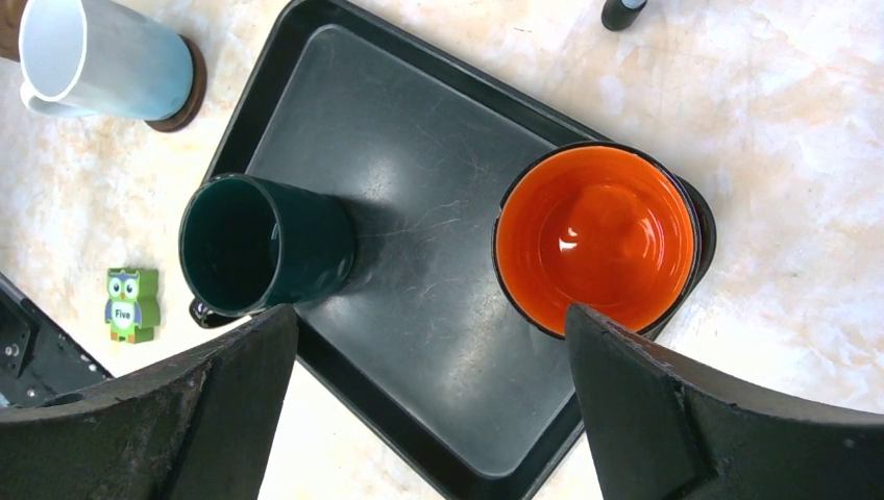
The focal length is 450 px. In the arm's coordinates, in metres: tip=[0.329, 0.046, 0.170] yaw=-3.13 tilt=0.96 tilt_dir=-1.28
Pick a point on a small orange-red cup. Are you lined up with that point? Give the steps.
Small orange-red cup: at (596, 228)
Spot straight below the gripper: (523, 294)
Error right in the image ≈ 0.046 m
Error up in the image ≈ 0.040 m
Image right, in the arm's axes = (cos(yaw), sin(yaw)) = (cos(-3.13), sin(-3.13)) = (-1.000, -0.012)
Image up, in the arm's axes = (-sin(yaw), cos(yaw)) = (0.012, -1.000)
Move = error right * image right + error up * image up = 0.046 * (-1.000, -0.012) + 0.040 * (0.012, -1.000) = (-0.046, -0.041) m
Target = tip + move = (0.329, 0.046) + (-0.046, -0.041) = (0.283, 0.005) m
Length of the move = sqrt((-0.046)^2 + (-0.041)^2) = 0.062 m
Lined up (within 0.02 m)? 0.062 >= 0.02, so no
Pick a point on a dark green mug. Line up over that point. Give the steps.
Dark green mug: at (265, 239)
Spot straight below the gripper: (523, 294)
Error right in the image ≈ -0.195 m
Error up in the image ≈ 0.039 m
Image right, in the arm's axes = (cos(yaw), sin(yaw)) = (cos(-3.13), sin(-3.13)) = (-1.000, -0.012)
Image up, in the arm's axes = (-sin(yaw), cos(yaw)) = (0.012, -1.000)
Move = error right * image right + error up * image up = -0.195 * (-1.000, -0.012) + 0.039 * (0.012, -1.000) = (0.195, -0.037) m
Target = tip + move = (0.329, 0.046) + (0.195, -0.037) = (0.524, 0.009) m
Length of the move = sqrt(0.195^2 + (-0.037)^2) = 0.198 m
Lined up before moving (within 0.02 m)? 0.198 >= 0.02, so no
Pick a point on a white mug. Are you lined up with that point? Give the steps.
White mug: at (105, 59)
Spot straight below the gripper: (523, 294)
Error right in the image ≈ -0.293 m
Error up in the image ≈ 0.170 m
Image right, in the arm's axes = (cos(yaw), sin(yaw)) = (cos(-3.13), sin(-3.13)) = (-1.000, -0.012)
Image up, in the arm's axes = (-sin(yaw), cos(yaw)) = (0.012, -1.000)
Move = error right * image right + error up * image up = -0.293 * (-1.000, -0.012) + 0.170 * (0.012, -1.000) = (0.295, -0.166) m
Target = tip + move = (0.329, 0.046) + (0.295, -0.166) = (0.624, -0.120) m
Length of the move = sqrt(0.295^2 + (-0.166)^2) = 0.338 m
Lined up (within 0.02 m)? 0.338 >= 0.02, so no
